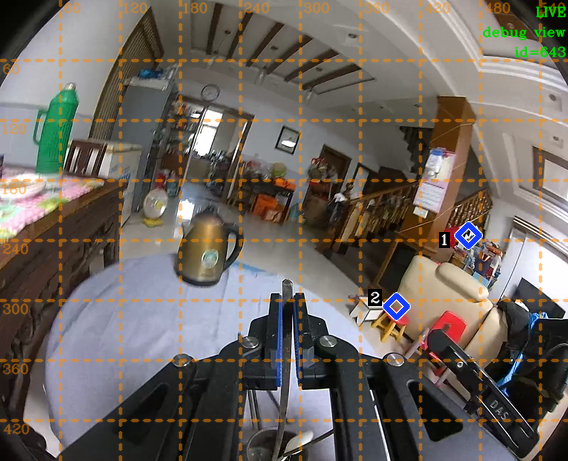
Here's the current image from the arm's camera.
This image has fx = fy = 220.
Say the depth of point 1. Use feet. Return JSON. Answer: {"estimate_ft": 9.5}
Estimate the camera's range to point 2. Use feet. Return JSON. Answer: {"estimate_ft": 6.0}
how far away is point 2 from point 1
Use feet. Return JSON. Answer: {"estimate_ft": 8.6}
